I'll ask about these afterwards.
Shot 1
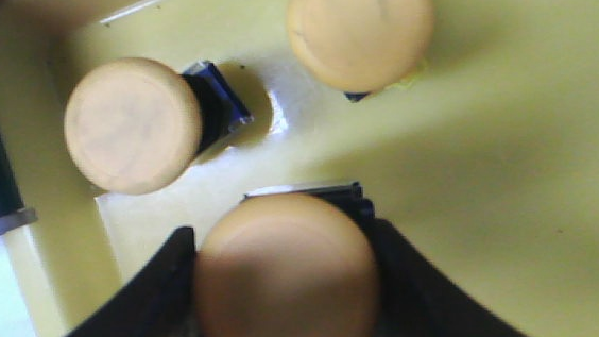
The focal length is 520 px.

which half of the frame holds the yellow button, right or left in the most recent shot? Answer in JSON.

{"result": "left"}

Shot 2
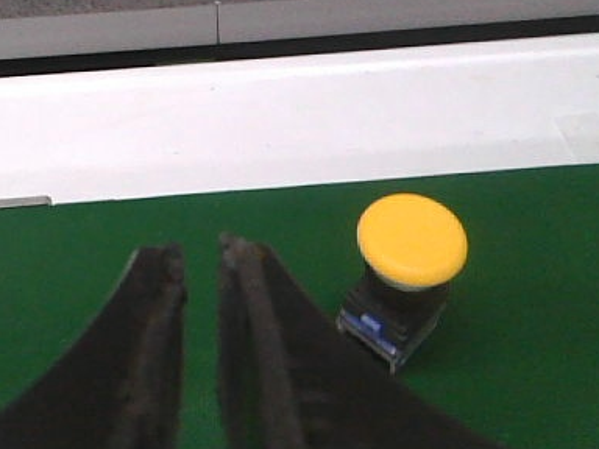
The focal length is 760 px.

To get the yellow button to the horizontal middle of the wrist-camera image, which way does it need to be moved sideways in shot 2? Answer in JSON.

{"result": "left"}

